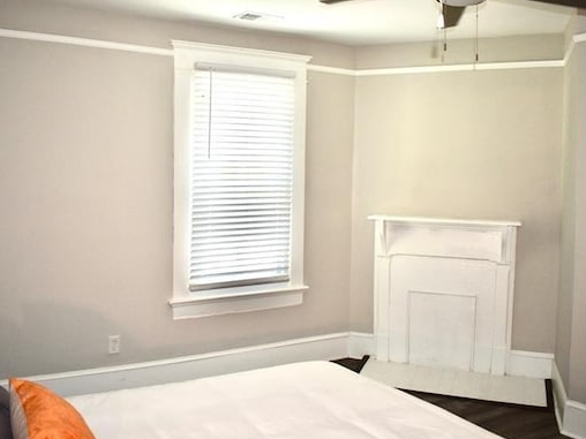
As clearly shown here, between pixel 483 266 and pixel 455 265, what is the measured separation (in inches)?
8.4

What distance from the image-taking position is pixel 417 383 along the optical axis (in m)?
4.66

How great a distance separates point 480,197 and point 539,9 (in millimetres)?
1473

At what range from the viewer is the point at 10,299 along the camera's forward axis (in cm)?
386

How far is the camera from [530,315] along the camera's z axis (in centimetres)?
482

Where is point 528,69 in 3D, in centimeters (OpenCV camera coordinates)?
(176, -112, 474)

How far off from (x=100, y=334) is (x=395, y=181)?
2574 millimetres

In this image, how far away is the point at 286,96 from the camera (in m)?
4.79

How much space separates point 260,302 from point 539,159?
93.2 inches

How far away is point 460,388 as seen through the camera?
4.56 m

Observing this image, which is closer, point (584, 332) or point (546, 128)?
point (584, 332)

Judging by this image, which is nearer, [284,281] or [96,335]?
[96,335]

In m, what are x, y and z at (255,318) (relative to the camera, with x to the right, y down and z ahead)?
(-0.29, 0.77, 4.84)

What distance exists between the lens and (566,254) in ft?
13.9

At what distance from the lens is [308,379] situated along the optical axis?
3.00m

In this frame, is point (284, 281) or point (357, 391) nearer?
point (357, 391)

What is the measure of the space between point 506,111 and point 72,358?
3624 millimetres

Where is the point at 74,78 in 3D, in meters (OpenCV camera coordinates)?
(-1.40, -0.90, 3.99)

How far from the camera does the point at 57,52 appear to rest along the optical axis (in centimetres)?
392

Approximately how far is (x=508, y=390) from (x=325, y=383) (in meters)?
2.15

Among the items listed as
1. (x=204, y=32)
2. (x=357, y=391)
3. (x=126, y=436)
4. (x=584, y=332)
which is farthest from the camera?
(x=204, y=32)

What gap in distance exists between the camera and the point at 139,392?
2800 mm

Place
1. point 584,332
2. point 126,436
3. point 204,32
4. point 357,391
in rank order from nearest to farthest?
point 126,436 < point 357,391 < point 584,332 < point 204,32
